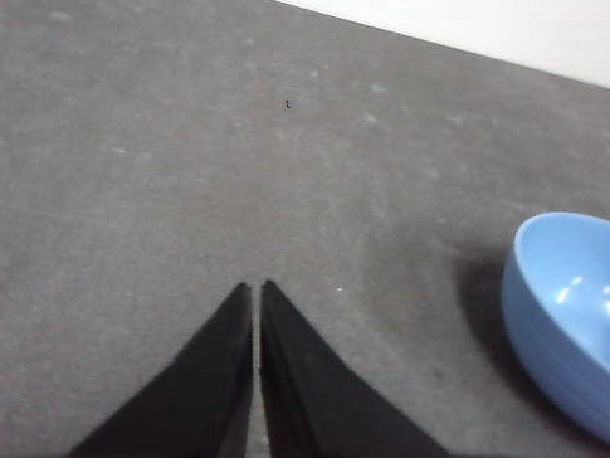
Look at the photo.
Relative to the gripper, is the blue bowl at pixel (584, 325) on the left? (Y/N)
N

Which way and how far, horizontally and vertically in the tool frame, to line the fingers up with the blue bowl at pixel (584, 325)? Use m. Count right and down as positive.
[0.178, 0.123]

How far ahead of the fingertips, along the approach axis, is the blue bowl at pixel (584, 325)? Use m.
0.158

